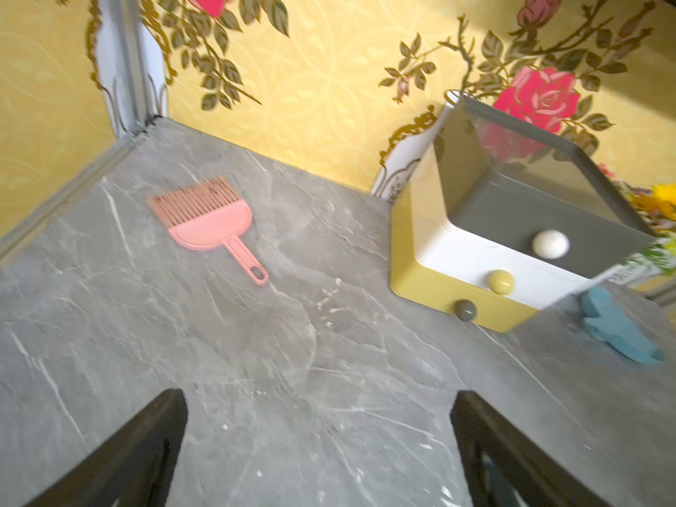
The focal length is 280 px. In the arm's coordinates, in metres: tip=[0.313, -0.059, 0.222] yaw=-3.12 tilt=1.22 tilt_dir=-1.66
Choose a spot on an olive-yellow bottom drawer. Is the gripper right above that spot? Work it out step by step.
Olive-yellow bottom drawer: pixel (420, 284)
Going straight down, the gripper lands at: (247, 476)
Gap right in the picture ≈ 0.212 m
Gap up in the picture ≈ 0.207 m
Picture right, in the arm's axes = (cos(yaw), sin(yaw)) = (cos(-3.12), sin(-3.12)) = (-1.000, -0.022)
Picture up, in the arm's axes = (-sin(yaw), cos(yaw)) = (0.022, -1.000)
Move = gap right × picture right + gap up × picture up = 0.212 × (-1.000, -0.022) + 0.207 × (0.022, -1.000) = (-0.207, -0.212) m
Goal = tip + move = (0.313, -0.059) + (-0.207, -0.212) = (0.106, -0.271) m
Distance to move = √((-0.207)² + (-0.212)²) = 0.296 m
Lined up (within 0.02 m)? 0.296 ≥ 0.02, so no
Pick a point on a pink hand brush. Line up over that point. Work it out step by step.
Pink hand brush: pixel (206, 215)
Going straight down, the gripper lands at: (247, 476)
Gap right in the picture ≈ -0.104 m
Gap up in the picture ≈ 0.287 m
Picture right, in the arm's axes = (cos(yaw), sin(yaw)) = (cos(-3.12), sin(-3.12)) = (-1.000, -0.022)
Picture up, in the arm's axes = (-sin(yaw), cos(yaw)) = (0.022, -1.000)
Move = gap right × picture right + gap up × picture up = -0.104 × (-1.000, -0.022) + 0.287 × (0.022, -1.000) = (0.110, -0.285) m
Goal = tip + move = (0.313, -0.059) + (0.110, -0.285) = (0.423, -0.344) m
Distance to move = √(0.110² + (-0.285)²) = 0.305 m
Lined up already (within 0.02 m)? 0.305 ≥ 0.02, so no
